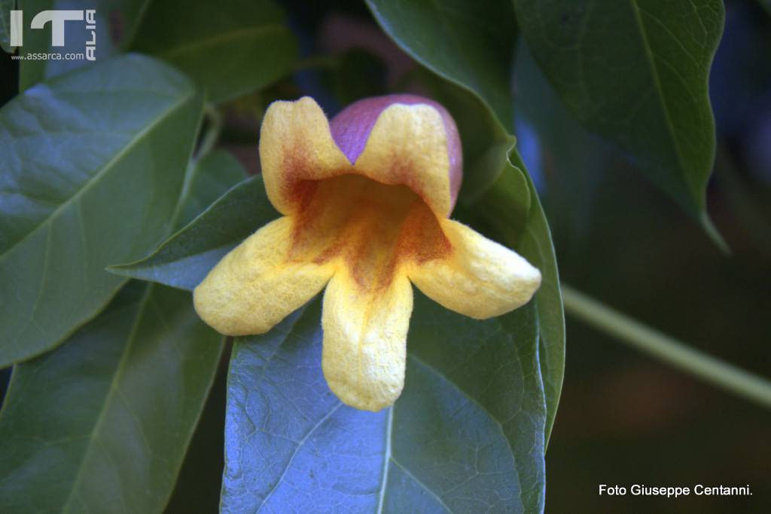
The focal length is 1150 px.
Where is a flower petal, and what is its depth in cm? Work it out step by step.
Pixel: (366, 341)
Edge pixels: (364, 408), (366, 289)
Apparent size = √((366 − 364)² + (408 − 289)²) = 119 px
True size ≈ 1.4 cm
Depth = focal length × true size ÷ apparent size = 1150 × 1.4 ÷ 119 = 13.5 cm
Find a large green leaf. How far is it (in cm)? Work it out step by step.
Pixel: (507, 217)
Edge pixels: (446, 81), (547, 439)
Apparent size = √((547 − 446)² + (439 − 81)²) = 372 px
True size ≈ 4.7 cm
Depth = focal length × true size ÷ apparent size = 1150 × 4.7 ÷ 372 = 14.5 cm
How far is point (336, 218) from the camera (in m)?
0.149
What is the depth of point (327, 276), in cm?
13.9
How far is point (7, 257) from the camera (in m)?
0.144
